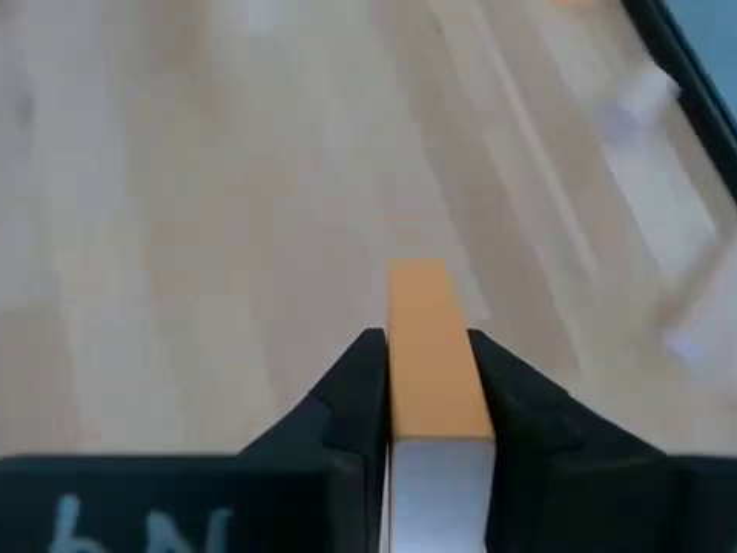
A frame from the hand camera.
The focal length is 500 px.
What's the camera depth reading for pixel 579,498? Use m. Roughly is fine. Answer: 0.05 metres.
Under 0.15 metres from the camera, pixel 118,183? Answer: Nope.
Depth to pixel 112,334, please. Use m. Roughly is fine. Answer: 0.27 metres.
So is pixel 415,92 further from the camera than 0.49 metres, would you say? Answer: Nope.
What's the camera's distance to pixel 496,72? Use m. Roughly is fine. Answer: 0.40 metres.
